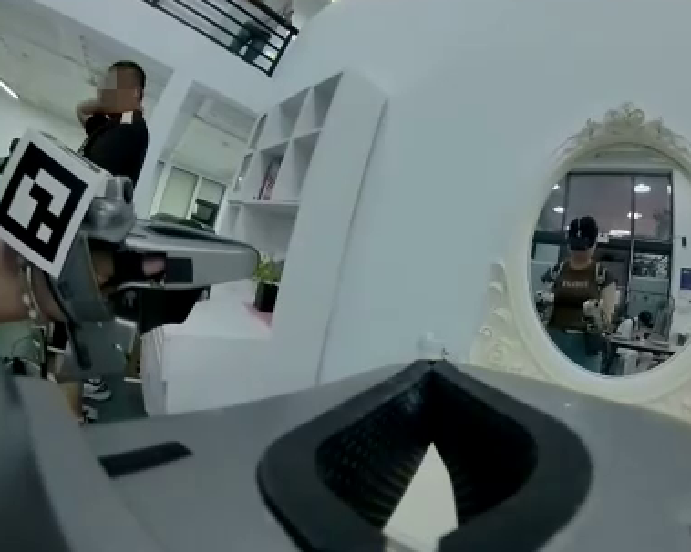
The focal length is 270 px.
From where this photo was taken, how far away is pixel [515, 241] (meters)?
Close to 0.601 m.
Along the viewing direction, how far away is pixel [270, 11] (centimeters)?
269.5 cm, roughly.
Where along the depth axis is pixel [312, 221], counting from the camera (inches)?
Approximately 42.7 in.
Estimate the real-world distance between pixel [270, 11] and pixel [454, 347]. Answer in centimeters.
Best guess: 427.4 cm.
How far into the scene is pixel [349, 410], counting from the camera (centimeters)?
Roughly 8.1 cm from the viewpoint.
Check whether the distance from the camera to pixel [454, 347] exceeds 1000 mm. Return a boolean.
False
